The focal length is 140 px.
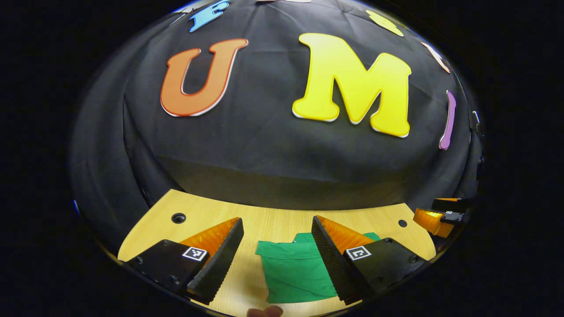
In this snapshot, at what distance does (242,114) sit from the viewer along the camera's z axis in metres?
0.334

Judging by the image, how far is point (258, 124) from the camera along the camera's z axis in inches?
13.89

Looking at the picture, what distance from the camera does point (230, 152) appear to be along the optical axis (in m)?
0.398

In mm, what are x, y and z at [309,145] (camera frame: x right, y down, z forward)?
(83, -50, 388)

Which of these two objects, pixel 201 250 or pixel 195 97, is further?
pixel 195 97

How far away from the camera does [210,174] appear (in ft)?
1.461

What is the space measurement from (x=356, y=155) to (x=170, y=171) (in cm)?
70.7

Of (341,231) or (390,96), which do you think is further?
(390,96)

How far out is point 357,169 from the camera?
43.1 cm

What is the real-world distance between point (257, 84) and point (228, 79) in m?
0.080

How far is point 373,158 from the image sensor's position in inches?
16.25

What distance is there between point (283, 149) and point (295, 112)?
123 millimetres

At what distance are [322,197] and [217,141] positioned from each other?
0.424m

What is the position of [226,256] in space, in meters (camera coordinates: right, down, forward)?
(-0.043, 0.086, 0.081)

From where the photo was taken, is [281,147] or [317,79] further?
[281,147]

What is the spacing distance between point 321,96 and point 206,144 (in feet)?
1.184

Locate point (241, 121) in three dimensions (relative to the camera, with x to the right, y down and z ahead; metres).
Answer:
(-0.102, -0.118, 0.346)

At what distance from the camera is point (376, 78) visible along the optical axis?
26.7 cm

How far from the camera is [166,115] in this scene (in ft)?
1.073

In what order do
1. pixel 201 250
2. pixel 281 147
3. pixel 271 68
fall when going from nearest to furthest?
pixel 201 250 < pixel 271 68 < pixel 281 147

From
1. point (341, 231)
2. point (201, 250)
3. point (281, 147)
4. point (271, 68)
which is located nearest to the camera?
point (201, 250)

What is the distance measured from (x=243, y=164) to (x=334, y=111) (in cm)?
31.8

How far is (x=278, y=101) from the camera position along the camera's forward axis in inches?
12.58
